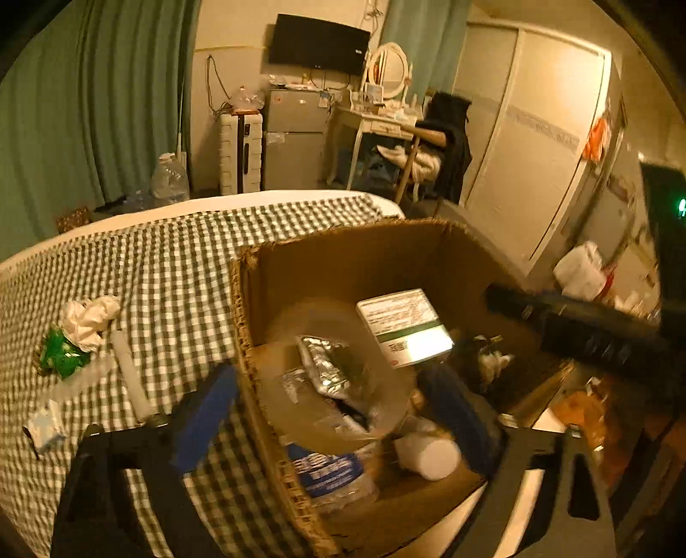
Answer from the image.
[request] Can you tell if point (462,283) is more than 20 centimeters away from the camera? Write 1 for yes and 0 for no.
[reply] 1
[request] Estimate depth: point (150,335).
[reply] about 28.4 centimeters
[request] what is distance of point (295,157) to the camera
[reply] about 159.1 centimeters
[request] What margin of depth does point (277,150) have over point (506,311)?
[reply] about 136.4 centimeters
